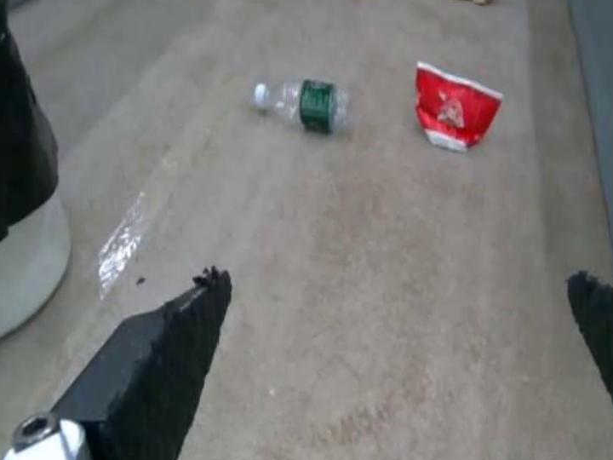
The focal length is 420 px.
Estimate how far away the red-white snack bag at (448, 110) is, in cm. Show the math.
Actual span ~ 13.7 cm
Endpoints: (417, 99), (489, 125)
Span in the image = sqrt((489 - 417)**2 + (125 - 99)**2) = 77 px
Depth = focal length * actual span / span in the image = 420 * 13.7 / 77 = 74.7 cm
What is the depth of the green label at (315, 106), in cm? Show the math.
Actual span ~ 5.8 cm
Endpoints: (299, 105), (332, 108)
Span in the image = sqrt((332 - 299)**2 + (108 - 105)**2) = 33 px
Depth = focal length * actual span / span in the image = 420 * 5.8 / 33 = 73.8 cm
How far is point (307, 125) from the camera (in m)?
0.748
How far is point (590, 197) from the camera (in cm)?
75.5
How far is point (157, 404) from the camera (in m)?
0.079
